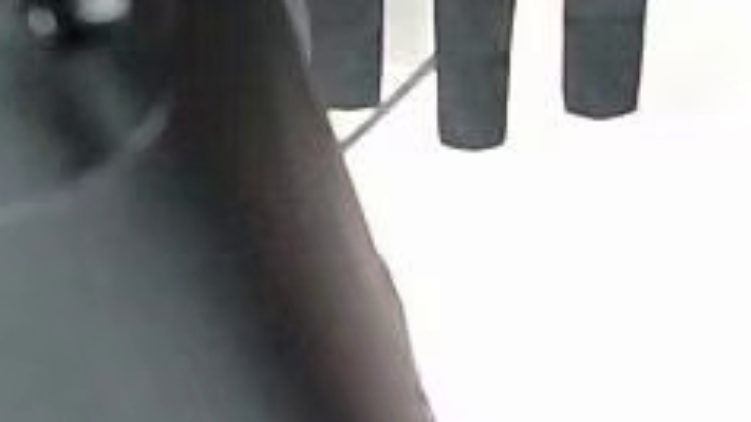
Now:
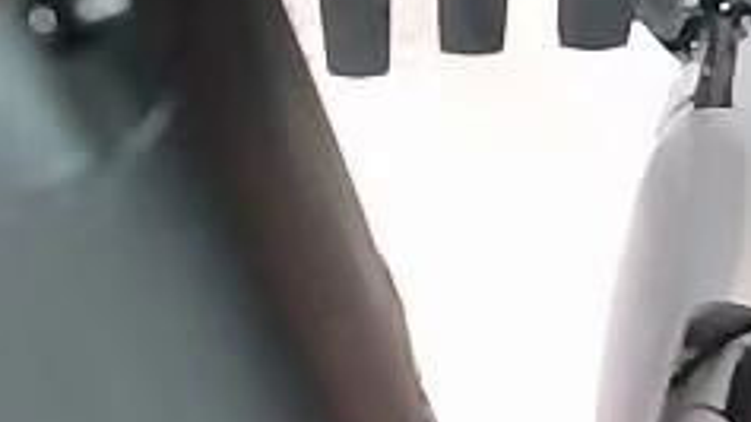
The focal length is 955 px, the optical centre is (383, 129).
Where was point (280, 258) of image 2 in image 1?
on the gripper
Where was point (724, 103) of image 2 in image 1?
out of view
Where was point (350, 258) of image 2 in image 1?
on the gripper
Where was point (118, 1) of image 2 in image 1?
on the gripper
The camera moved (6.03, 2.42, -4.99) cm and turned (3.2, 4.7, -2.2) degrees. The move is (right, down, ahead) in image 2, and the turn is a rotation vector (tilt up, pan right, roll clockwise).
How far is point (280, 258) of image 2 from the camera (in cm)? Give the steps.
Match in image 1: it moves with the camera, so can't triangulate
Depth by eye ≈ 6.1 cm
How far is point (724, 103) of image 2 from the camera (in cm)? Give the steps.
Match in image 1: out of view, so can't triangulate
Depth by eye ≈ 47.8 cm
